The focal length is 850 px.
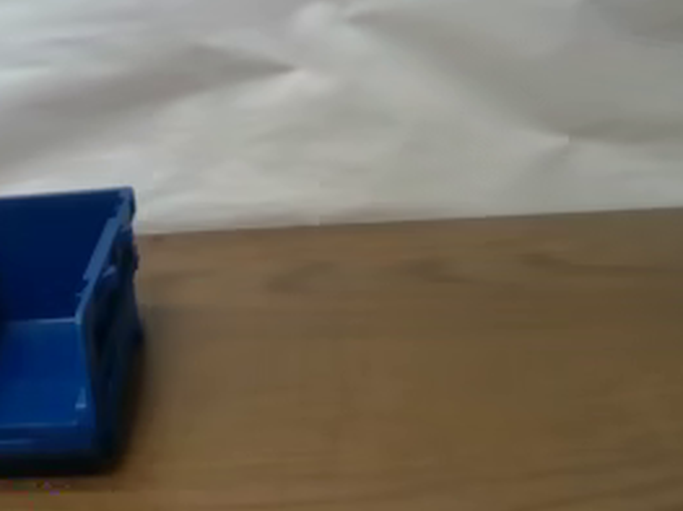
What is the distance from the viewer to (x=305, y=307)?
517 millimetres

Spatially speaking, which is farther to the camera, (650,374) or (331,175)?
(331,175)

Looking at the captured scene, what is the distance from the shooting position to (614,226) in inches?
24.26

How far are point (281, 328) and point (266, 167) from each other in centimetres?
14.8

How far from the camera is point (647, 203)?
640mm

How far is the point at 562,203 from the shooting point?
63.3cm

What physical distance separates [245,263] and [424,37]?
0.18m

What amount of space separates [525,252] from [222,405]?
252mm

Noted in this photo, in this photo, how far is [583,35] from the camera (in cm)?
57.8

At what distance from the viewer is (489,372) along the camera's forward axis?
453 mm

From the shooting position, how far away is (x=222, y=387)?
17.34 inches

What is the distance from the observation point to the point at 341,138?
594 millimetres

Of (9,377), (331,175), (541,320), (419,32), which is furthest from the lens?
(331,175)

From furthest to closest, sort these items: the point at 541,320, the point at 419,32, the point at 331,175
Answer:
the point at 331,175, the point at 419,32, the point at 541,320

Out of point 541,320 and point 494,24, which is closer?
point 541,320

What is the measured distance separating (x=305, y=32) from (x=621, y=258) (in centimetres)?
24.9

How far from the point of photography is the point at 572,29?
0.58 m

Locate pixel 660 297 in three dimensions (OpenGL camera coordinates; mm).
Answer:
(185, -26, -526)

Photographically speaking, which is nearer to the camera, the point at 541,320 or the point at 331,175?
the point at 541,320

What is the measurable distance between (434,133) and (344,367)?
209 mm

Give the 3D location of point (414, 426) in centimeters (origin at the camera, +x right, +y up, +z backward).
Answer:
(3.4, -8.3, -41.0)

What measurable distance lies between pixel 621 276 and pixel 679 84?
14.1 centimetres

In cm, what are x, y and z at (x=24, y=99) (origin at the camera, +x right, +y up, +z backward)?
(-21.3, 10.5, -56.1)
